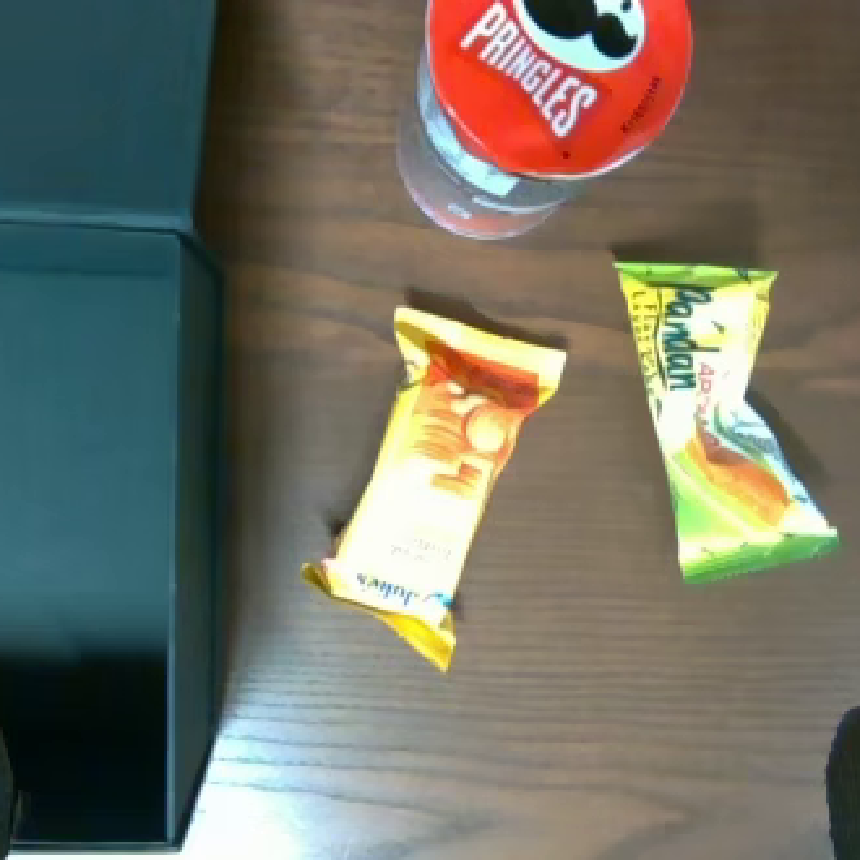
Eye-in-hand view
If this photo were rotated 180 degrees, which side would the green packet at (754,525) be on, right or left? -> left
In standard image pixel coordinates, would the check x(the yellow packet at (480,379)) < x(the green packet at (754,525)) pass? -> yes
Scanning upward from the bottom edge of the image, which of the yellow packet at (480,379) or the green packet at (754,525) do you hit last? -> the yellow packet
